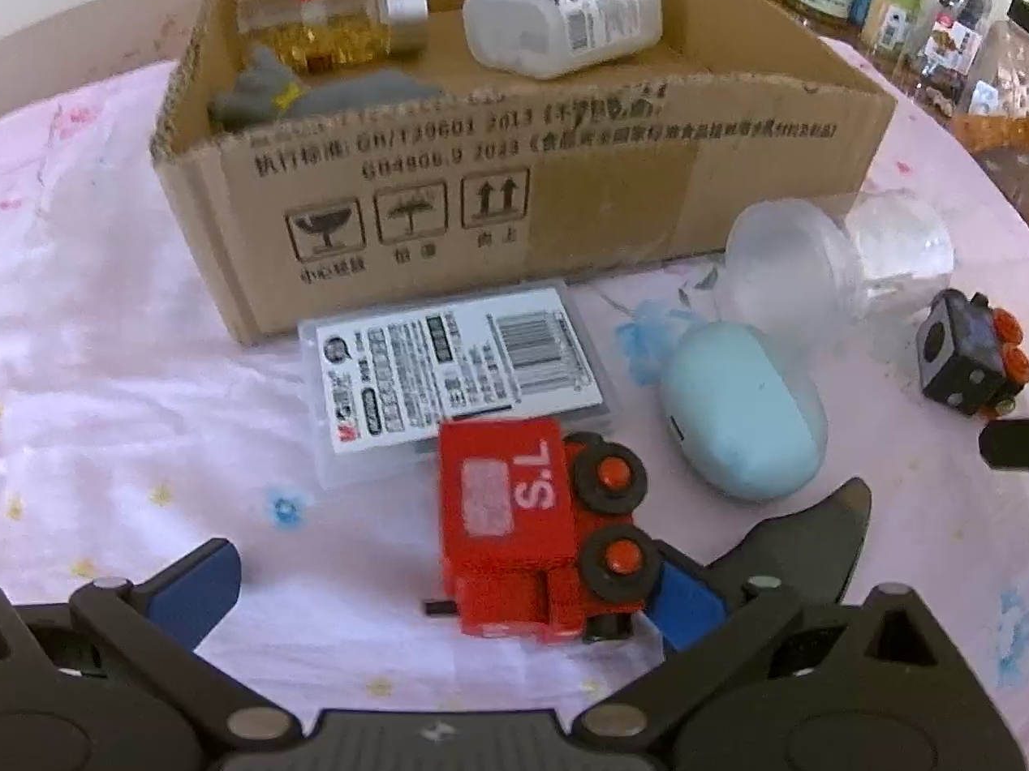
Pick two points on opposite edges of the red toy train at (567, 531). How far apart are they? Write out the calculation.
Actual size ~ 4.5 cm
Edges: (441, 523), (648, 537)
Apparent size = sqrt((648 - 441)**2 + (537 - 523)**2) = 207 px
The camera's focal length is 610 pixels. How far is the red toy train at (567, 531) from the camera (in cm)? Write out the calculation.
Depth = focal length * actual size / apparent size = 610 * 4.5 / 207 = 13.3 cm
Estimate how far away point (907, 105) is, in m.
0.32
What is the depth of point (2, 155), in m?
0.28
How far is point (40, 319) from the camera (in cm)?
19.7
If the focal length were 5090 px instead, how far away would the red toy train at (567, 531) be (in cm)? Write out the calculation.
Depth = focal length * actual size / apparent size = 5090 * 4.5 / 207 = 110.7 cm
